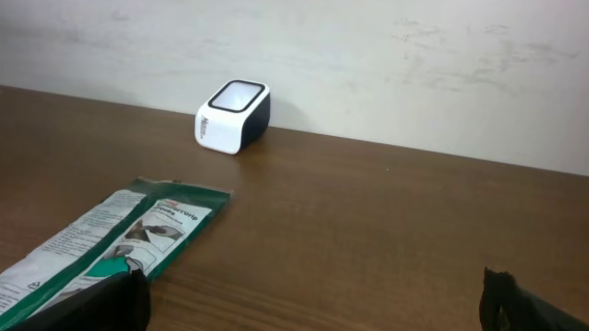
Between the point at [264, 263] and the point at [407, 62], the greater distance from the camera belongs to the point at [407, 62].
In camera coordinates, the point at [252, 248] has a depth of 35.8 cm.
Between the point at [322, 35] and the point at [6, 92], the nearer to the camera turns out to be the point at [322, 35].
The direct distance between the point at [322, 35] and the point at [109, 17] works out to 42.0 cm.
